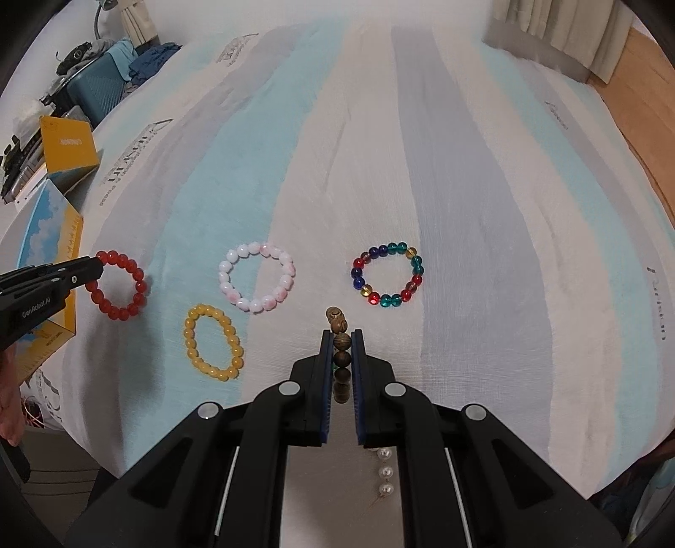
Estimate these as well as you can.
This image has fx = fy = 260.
What is the Euclidean distance between the point at (x=251, y=136) and the point at (x=367, y=463)? I need it in mm.
427 millimetres

Need to know how much deeper the point at (x=560, y=259) is than the point at (x=367, y=463). I need it in mm.
70 millimetres

If I'm looking through this camera, how far away is the point at (x=429, y=220)? I need it in mm.
257 millimetres

Camera distance of the point at (x=520, y=352)? I need it in mm.
193 millimetres

Which one's nearer, the point at (x=166, y=211) or the point at (x=251, y=136)?
the point at (x=166, y=211)

How far does the camera sit from the point at (x=266, y=64)? I need it in mm.
512 millimetres

